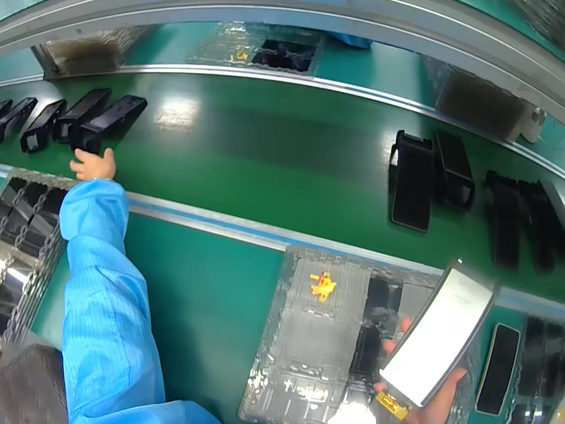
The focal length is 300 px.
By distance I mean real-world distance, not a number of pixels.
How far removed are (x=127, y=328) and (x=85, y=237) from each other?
0.149m

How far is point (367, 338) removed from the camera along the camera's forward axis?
0.413m

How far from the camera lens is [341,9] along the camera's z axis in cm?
20.7

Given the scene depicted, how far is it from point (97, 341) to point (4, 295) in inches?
37.35

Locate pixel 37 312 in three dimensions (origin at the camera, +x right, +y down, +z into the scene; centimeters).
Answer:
(-45.1, 19.0, 40.6)

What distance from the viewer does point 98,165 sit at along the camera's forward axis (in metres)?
0.475

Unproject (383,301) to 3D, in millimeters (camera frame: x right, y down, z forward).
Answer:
(163, 135, 445)

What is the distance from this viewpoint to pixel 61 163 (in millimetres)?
614

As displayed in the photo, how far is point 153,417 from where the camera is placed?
19.7 centimetres

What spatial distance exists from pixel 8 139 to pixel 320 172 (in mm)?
1082

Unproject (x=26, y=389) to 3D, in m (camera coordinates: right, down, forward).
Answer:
(-0.667, 0.491, 0.493)

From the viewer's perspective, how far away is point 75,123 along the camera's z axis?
61.1 cm

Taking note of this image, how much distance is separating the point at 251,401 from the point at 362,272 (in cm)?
25.8

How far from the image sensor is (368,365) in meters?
0.394

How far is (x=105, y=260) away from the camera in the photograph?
327 mm

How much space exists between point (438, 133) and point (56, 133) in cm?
97.7

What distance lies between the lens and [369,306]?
0.441 meters
